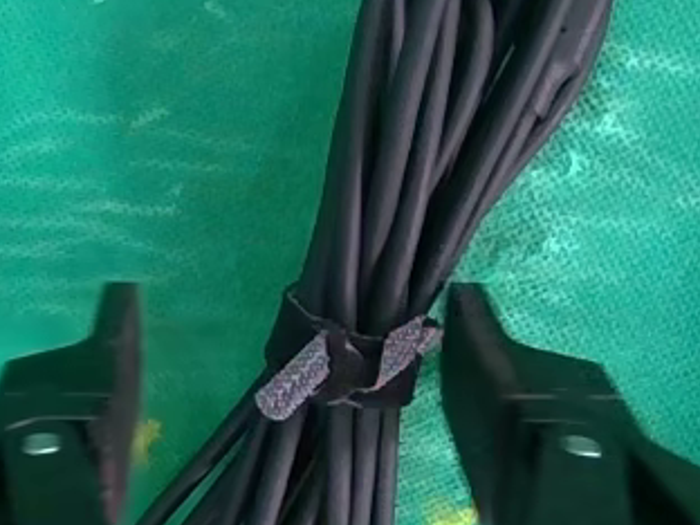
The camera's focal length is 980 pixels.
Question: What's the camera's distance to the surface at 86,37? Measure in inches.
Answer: I'd say 6.4 in.

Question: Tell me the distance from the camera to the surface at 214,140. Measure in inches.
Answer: It's roughly 6.6 in from the lens.

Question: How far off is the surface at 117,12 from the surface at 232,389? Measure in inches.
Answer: That's roughly 2.7 in.

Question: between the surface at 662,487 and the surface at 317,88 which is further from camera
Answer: The more distant is the surface at 317,88.

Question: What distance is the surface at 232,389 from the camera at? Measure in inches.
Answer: Approximately 7.0 in.

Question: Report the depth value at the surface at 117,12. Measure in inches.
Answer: It's about 6.4 in away.

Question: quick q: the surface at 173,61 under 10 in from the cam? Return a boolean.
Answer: true

